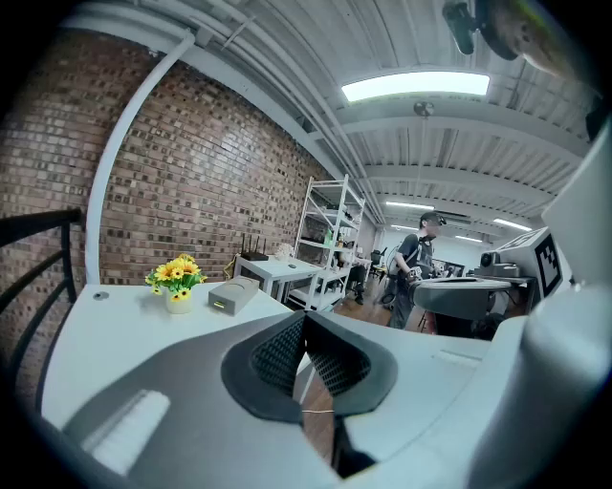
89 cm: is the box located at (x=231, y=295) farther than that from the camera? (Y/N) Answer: N
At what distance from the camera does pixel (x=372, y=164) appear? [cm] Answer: 289.1
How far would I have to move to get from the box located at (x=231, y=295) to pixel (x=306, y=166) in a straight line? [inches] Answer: 81.8
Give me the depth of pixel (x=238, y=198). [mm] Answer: 1312
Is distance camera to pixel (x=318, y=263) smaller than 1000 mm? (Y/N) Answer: N
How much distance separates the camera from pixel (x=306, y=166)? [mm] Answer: 2028
